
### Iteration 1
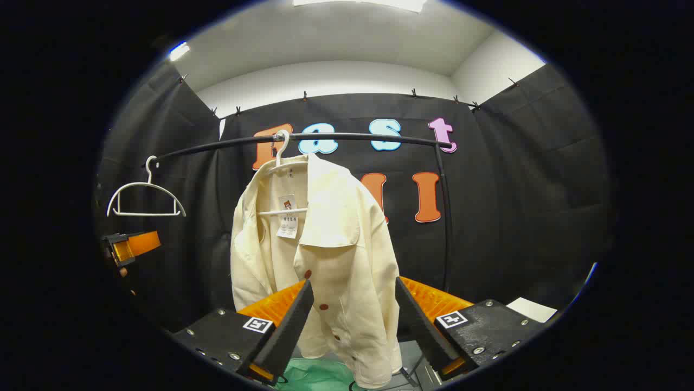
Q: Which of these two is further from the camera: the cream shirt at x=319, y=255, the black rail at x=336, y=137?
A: the black rail

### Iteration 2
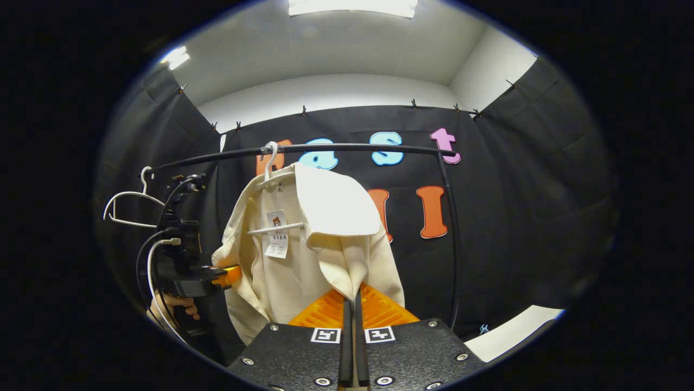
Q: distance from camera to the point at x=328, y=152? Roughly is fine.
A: about 107 centimetres

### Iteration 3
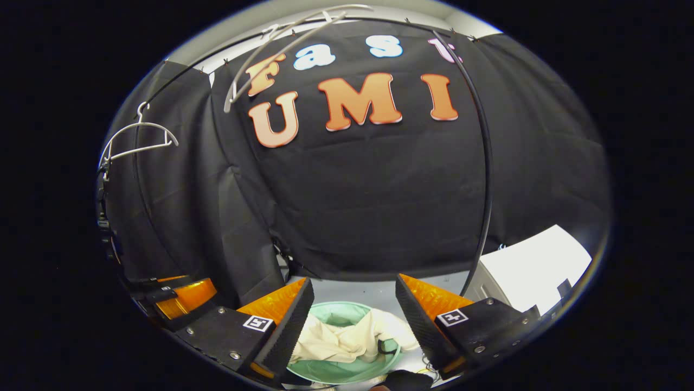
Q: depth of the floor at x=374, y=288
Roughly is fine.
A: about 106 centimetres
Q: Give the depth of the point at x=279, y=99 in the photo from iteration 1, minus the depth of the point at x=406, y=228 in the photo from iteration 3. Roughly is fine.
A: 22 centimetres

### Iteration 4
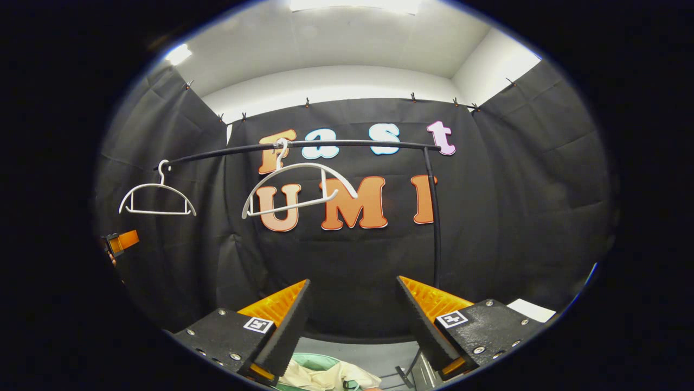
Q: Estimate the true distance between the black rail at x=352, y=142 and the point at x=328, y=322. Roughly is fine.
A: about 127 centimetres
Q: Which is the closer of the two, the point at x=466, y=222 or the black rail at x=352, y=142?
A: the black rail at x=352, y=142
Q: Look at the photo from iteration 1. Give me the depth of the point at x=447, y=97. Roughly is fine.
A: about 122 centimetres
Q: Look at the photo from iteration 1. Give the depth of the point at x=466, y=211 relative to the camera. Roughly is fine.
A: about 97 centimetres
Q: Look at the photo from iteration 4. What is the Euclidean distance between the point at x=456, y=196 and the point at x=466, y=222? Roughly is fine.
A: about 22 centimetres
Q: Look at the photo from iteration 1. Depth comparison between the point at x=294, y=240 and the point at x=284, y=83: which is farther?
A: the point at x=284, y=83
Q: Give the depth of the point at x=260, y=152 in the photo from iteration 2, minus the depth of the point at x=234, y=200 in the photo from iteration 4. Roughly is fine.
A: -68 centimetres
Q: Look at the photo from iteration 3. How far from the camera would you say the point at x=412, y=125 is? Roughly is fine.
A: about 75 centimetres
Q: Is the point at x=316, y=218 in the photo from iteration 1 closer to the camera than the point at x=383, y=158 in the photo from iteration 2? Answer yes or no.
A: yes
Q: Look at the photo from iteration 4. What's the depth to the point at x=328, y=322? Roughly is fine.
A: about 93 centimetres
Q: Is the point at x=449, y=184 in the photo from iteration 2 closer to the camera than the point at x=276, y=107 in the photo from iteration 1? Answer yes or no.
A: yes
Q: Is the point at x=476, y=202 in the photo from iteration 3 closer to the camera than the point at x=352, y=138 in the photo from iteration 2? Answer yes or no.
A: yes
